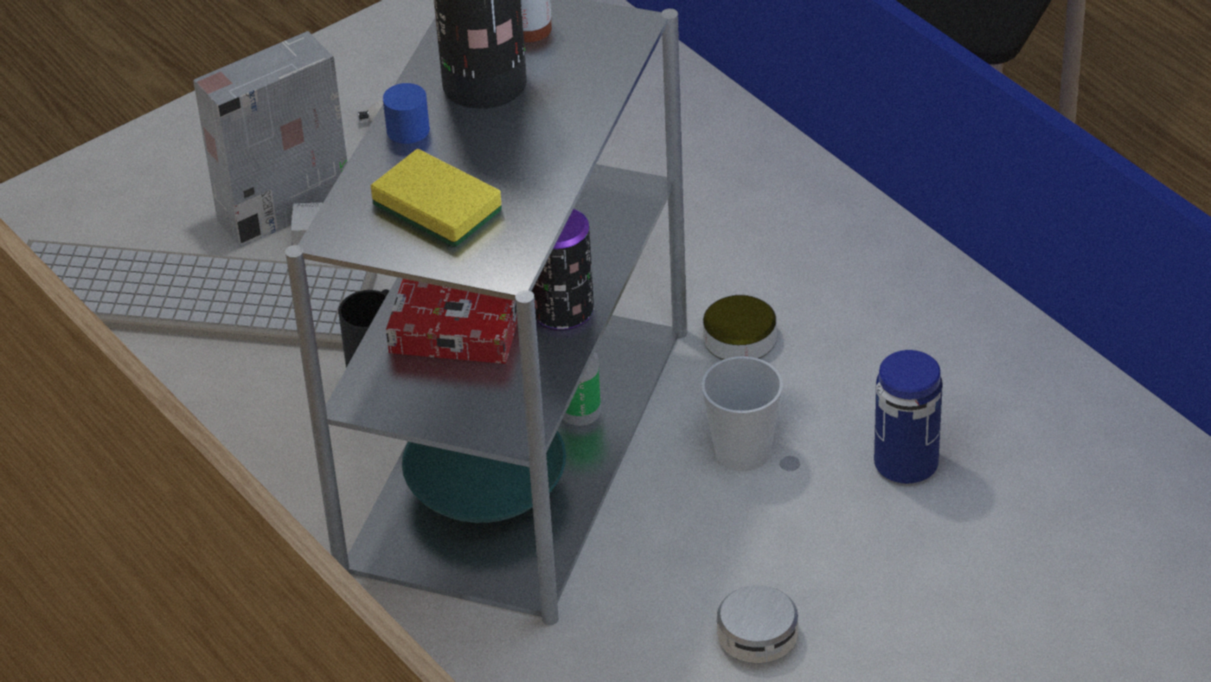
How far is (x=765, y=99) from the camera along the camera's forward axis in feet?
12.524

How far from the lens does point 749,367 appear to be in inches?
131.55

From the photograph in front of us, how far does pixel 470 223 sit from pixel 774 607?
543mm

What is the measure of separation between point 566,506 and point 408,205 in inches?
19.69

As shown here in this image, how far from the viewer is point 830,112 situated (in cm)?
370.3

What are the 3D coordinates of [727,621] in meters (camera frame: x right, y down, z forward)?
(0.127, 0.292, 3.148)

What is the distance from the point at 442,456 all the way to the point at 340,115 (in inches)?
19.70

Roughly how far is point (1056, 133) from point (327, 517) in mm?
907

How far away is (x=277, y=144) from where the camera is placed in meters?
3.600

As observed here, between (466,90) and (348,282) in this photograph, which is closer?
(466,90)

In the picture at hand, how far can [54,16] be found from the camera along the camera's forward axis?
206.00 inches

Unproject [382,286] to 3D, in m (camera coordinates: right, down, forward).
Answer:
(-0.266, -0.065, 3.602)

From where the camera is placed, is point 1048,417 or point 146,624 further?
point 1048,417

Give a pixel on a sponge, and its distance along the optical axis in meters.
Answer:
[436, 197], 2.961 meters

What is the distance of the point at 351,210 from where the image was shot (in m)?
2.991

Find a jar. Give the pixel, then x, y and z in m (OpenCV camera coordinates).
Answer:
(907, 416), at (0.325, 0.081, 3.252)

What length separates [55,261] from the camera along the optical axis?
11.918 ft

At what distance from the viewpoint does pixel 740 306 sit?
3499 mm

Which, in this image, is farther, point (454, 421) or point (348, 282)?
point (348, 282)
